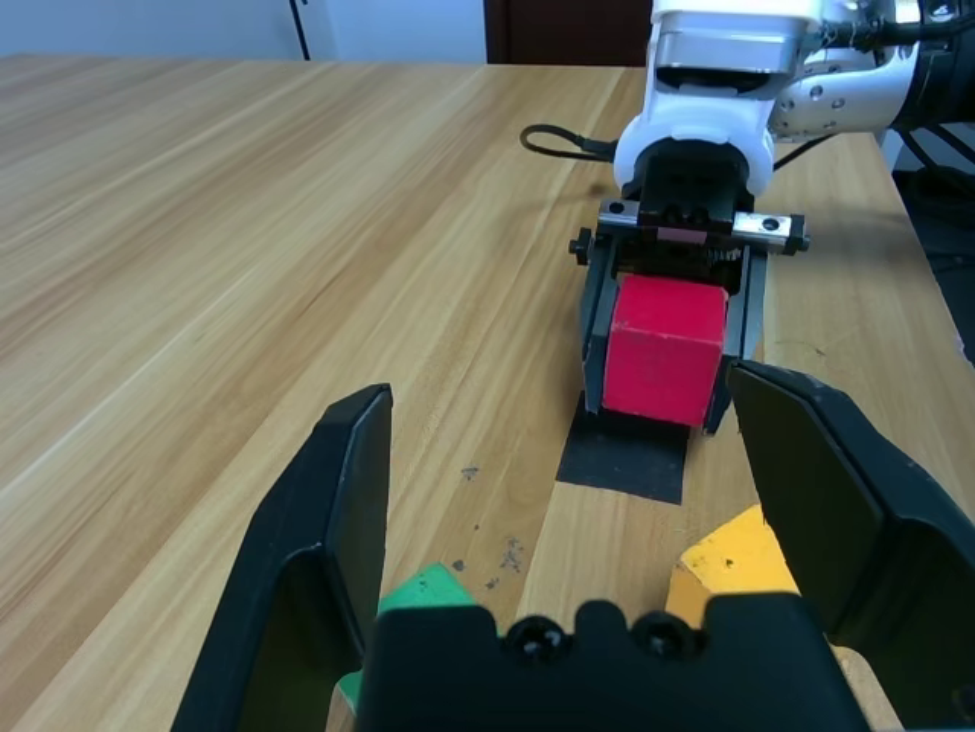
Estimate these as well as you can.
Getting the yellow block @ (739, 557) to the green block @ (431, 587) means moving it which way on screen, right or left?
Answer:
left
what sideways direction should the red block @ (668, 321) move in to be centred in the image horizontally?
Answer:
left
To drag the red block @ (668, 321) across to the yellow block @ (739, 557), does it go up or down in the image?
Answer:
down
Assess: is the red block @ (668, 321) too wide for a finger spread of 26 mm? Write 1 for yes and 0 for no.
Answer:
1
